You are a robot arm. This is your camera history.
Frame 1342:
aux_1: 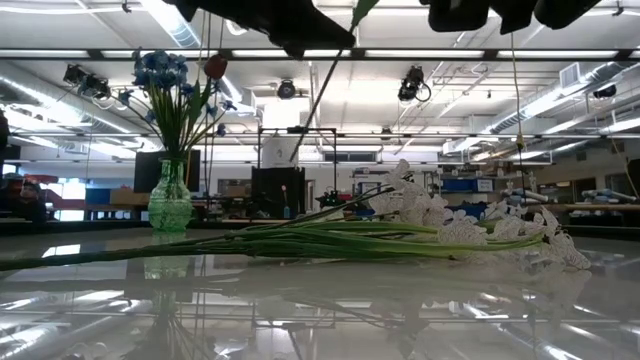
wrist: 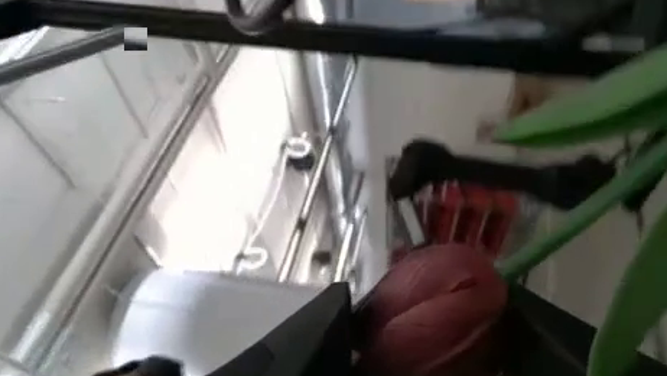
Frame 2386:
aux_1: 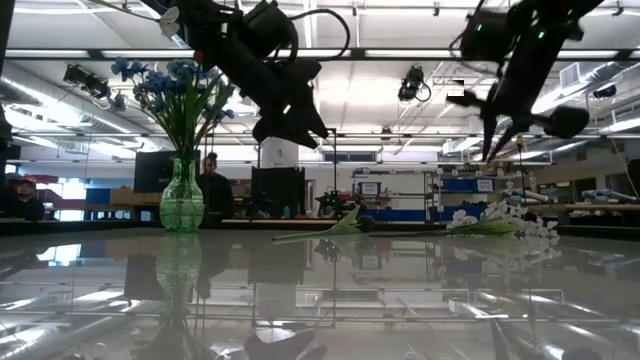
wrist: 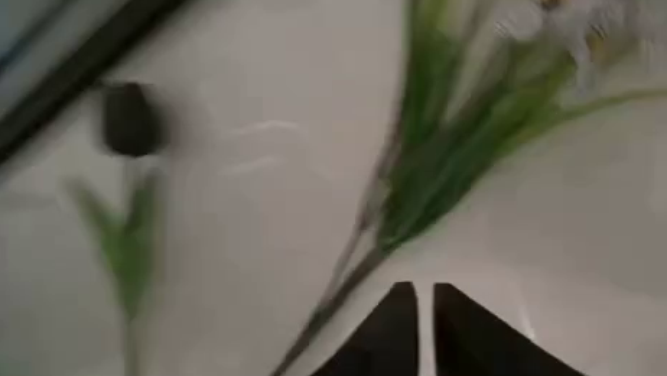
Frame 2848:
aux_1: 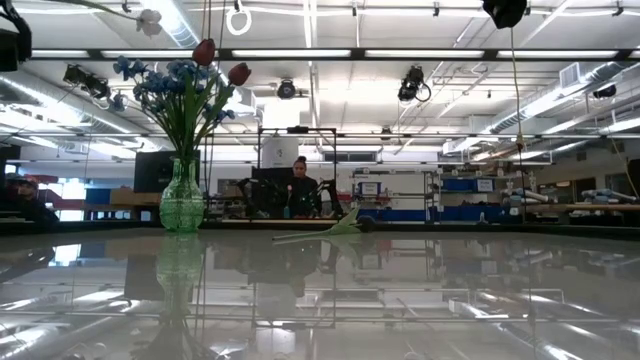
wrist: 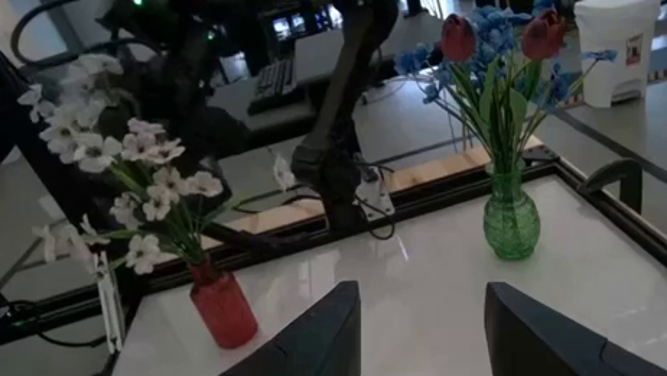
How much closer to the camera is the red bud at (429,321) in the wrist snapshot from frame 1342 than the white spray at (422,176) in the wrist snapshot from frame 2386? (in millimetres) 144 mm
